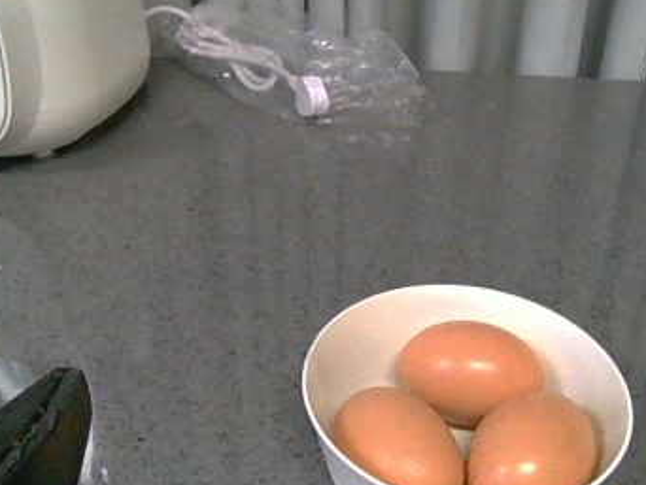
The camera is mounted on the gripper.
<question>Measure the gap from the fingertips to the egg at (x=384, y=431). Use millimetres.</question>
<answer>About 164 mm</answer>
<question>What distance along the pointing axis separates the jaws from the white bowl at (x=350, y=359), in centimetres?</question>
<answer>About 15.9 cm</answer>
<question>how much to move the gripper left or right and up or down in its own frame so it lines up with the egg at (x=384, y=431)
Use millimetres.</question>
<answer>13 mm to the right / 119 mm down</answer>
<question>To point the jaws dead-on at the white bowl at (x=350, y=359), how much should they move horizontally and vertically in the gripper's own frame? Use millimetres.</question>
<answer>3 mm to the right / 126 mm down</answer>
